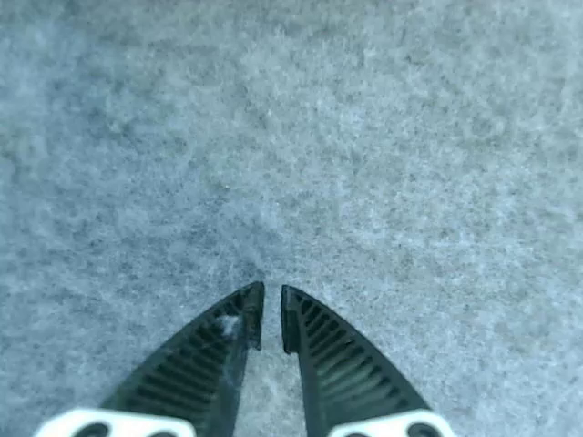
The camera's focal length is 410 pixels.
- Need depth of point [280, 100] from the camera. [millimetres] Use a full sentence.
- From the lens, point [280, 100] is about 141 millimetres away.
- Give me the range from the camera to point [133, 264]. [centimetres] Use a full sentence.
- Relative to the camera, point [133, 264] sits at a depth of 13 centimetres.
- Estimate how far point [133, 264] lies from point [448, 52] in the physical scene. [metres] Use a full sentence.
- The direct distance between point [448, 52] and point [133, 264] works out to 0.13 metres.
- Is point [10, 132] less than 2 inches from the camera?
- No.
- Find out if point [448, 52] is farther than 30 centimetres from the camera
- No.
